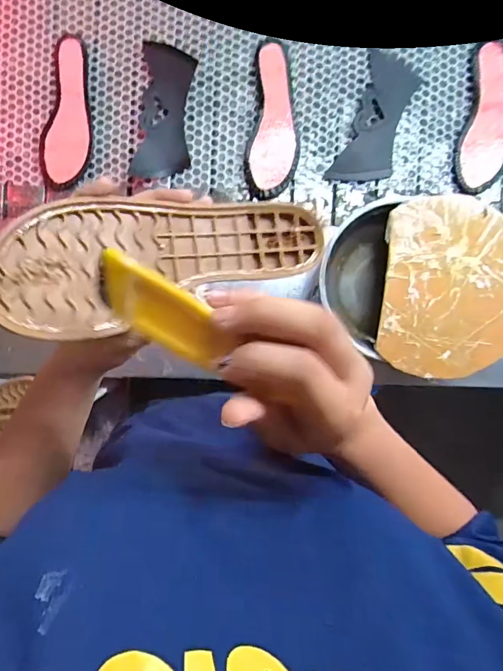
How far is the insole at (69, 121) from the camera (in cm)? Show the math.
Endpoints: (77, 37), (60, 189)
True size ≈ 24.3 cm
Apparent size = √((77 - 60)² + (189 - 37)²) = 153 px
Focal length ≈ 420 px
Depth = focal length × true size / apparent size = 420 × 24.3 / 153 = 66.7 cm
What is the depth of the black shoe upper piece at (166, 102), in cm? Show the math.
Endpoints: (171, 45), (155, 179)
True size ≈ 21.4 cm
Apparent size = √((171 - 155)² + (179 - 45)²) = 135 px
Depth = focal length × true size / apparent size = 420 × 21.4 / 135 = 66.6 cm
